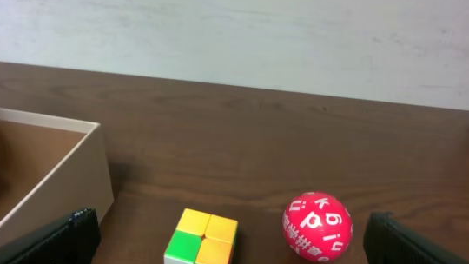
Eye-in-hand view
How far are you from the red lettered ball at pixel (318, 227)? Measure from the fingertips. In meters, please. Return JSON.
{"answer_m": 0.173}

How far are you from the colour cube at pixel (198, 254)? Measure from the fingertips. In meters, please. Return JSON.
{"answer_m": 0.134}

